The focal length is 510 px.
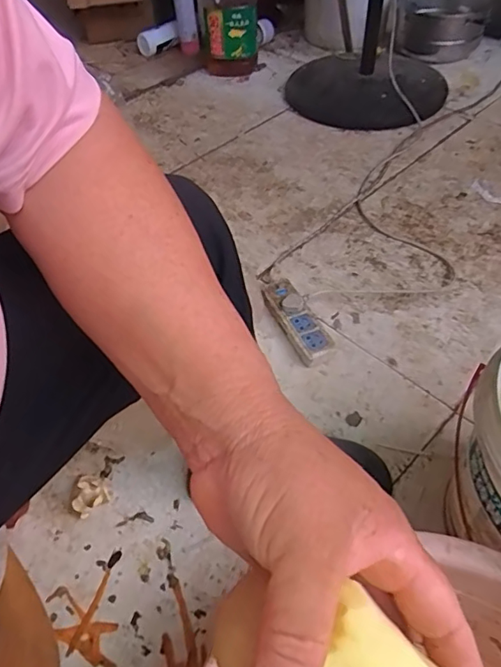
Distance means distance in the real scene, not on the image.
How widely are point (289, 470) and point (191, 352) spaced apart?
66mm

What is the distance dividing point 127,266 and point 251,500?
119 millimetres

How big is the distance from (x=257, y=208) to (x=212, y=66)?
73.6 centimetres

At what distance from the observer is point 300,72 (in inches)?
59.42

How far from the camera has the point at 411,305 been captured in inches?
35.82

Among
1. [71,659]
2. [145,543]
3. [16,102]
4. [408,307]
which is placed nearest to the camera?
[16,102]

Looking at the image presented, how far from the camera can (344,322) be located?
35.04 inches

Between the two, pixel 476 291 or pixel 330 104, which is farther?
pixel 330 104

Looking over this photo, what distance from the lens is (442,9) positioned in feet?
5.022

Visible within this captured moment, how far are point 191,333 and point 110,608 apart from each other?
0.520 meters

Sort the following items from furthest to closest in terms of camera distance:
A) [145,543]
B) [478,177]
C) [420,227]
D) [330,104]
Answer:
[330,104]
[478,177]
[420,227]
[145,543]

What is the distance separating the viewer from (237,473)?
209 mm

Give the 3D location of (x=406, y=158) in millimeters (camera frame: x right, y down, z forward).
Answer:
(374, -422, 1217)

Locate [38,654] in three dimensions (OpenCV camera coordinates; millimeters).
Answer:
(-190, 284, 470)

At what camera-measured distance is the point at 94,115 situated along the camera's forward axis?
0.255m

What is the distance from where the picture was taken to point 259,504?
200 mm

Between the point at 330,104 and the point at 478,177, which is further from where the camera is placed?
the point at 330,104

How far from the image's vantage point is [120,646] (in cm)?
59.7

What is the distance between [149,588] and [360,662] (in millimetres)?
504

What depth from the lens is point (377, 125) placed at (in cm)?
129.0

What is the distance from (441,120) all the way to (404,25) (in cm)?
47.3

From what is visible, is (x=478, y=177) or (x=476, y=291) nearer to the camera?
(x=476, y=291)

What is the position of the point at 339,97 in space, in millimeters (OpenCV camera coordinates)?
(243, -647, 1359)
